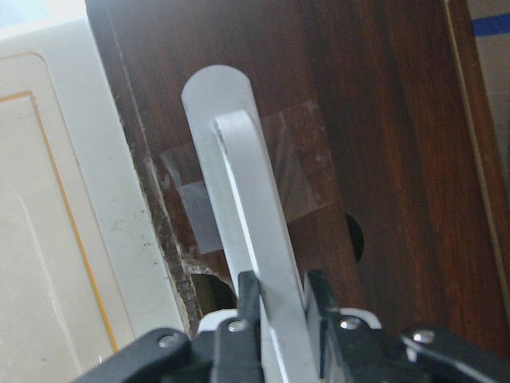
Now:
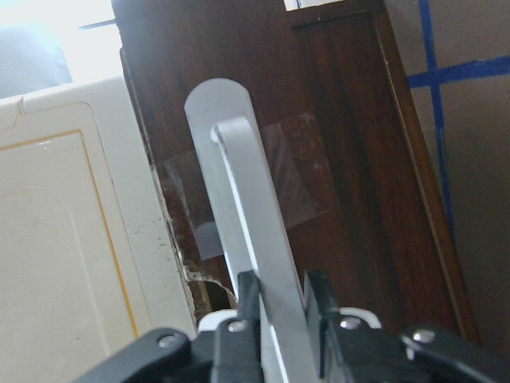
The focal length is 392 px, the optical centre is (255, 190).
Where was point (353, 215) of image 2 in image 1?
[393, 207]
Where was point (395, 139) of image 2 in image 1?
[452, 107]
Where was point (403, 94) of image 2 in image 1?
[465, 44]
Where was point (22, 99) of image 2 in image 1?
out of view
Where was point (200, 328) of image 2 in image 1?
moved
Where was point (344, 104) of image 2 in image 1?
[387, 58]
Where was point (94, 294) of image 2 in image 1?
[61, 306]
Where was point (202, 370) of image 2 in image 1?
on the gripper
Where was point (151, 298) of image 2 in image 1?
[133, 311]
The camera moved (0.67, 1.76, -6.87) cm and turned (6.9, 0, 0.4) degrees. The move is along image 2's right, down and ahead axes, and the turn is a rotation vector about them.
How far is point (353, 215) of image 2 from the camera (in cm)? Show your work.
Match in image 1: (393, 207)
Lens distortion: small
Corrected for the turn = (393, 207) rotated by (-6.9, 0, -0.4) degrees = (395, 254)
Disparity in x = 395 - 353 = 42 px
Pixels from centre = 395 - 255 = 140 px
Depth = (focal length · move right - pixels from centre · move ahead) / disparity = (392 · 0.67 - 140 · (-6.87)) / 42 = (262.64 - (-961.8)) / 42 = 1224.44 / 42 = 29.2 cm
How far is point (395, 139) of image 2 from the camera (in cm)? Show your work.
Match in image 1: (452, 107)
Lens distortion: small
Corrected for the turn = (452, 107) rotated by (-6.9, 0, -0.4) degrees = (448, 154)
Disparity in x = 448 - 395 = 53 px
Pixels from centre = 448 - 255 = 193 px
Depth = (focal length · move right - pixels from centre · move ahead) / disparity = (392 · 0.67 - 193 · (-6.87)) / 53 = (262.64 - (-1325.91)) / 53 = 1588.55 / 53 = 30.0 cm
